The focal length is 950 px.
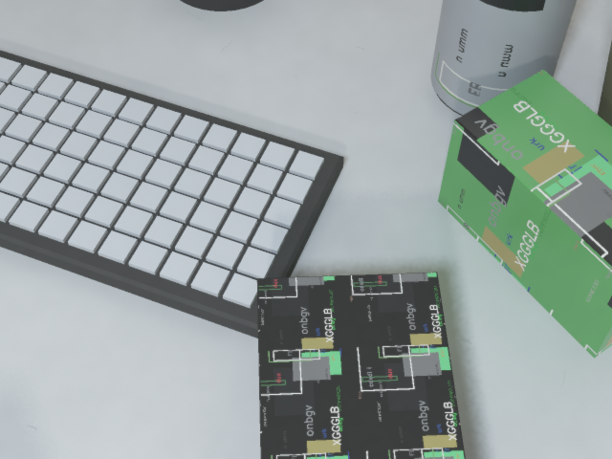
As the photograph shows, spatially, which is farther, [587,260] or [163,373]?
[163,373]

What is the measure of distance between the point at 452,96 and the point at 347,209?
10.4cm

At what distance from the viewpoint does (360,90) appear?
0.628 m

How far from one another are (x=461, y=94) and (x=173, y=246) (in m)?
0.204

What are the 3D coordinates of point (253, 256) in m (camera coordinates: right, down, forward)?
(-0.029, 0.015, 0.530)

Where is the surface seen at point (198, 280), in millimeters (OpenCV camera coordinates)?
(-59, 28, 520)

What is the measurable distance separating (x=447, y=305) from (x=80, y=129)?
0.245m

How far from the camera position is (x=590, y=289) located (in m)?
0.484

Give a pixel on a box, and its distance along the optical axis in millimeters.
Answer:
(573, 210), 479 millimeters

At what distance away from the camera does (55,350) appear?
0.513m

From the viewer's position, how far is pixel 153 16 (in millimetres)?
667

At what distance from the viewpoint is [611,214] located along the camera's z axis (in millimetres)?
477

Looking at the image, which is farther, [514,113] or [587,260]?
[514,113]

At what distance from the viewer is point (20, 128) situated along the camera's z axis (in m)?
0.582

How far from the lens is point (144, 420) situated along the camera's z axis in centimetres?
49.0

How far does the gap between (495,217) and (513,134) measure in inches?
1.92

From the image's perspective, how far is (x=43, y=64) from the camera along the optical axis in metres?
0.619

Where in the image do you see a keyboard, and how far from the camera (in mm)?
[110, 180], 560 mm
